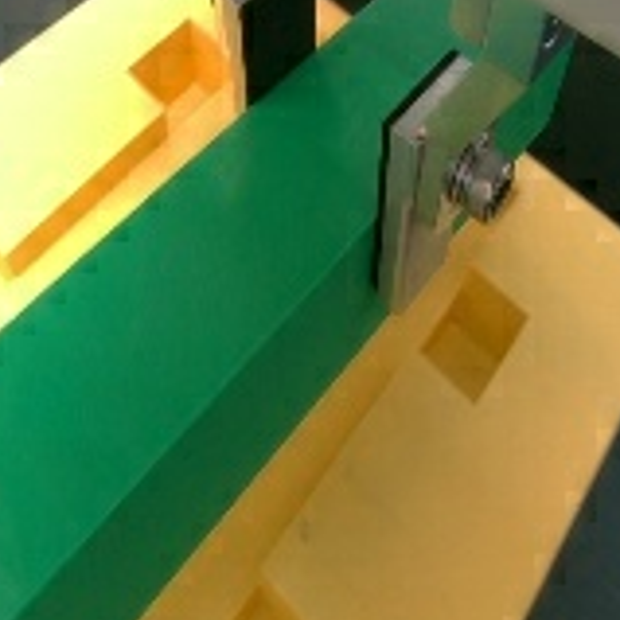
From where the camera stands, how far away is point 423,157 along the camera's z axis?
0.354 ft

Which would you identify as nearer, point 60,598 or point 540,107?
point 60,598

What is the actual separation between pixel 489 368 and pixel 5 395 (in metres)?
0.160

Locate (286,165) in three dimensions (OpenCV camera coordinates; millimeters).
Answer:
(-5, -23, 130)

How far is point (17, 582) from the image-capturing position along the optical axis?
8.9 centimetres

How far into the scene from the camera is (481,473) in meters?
0.172

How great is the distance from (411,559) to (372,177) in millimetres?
79

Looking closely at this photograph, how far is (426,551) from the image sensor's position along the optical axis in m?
0.162

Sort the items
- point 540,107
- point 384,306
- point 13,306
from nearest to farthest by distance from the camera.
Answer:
point 384,306, point 540,107, point 13,306

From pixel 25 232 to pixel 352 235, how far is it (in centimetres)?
12.8

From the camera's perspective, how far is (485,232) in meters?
0.209

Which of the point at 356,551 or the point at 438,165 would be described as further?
the point at 356,551

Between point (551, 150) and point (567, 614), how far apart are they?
0.519ft

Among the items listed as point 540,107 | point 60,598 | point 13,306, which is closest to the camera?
point 60,598

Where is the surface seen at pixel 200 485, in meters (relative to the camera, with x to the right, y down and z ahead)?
(-0.020, 0.025, 0.113)

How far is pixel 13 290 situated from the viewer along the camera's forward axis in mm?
201

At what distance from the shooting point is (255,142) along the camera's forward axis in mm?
133

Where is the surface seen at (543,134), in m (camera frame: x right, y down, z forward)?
(0.109, -0.062, 0.286)

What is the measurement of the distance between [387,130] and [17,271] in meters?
0.144

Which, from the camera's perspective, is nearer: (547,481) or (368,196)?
(368,196)

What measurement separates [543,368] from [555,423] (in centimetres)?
1.4

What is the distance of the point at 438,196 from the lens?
113 mm

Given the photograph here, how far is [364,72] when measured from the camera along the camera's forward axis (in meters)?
0.143
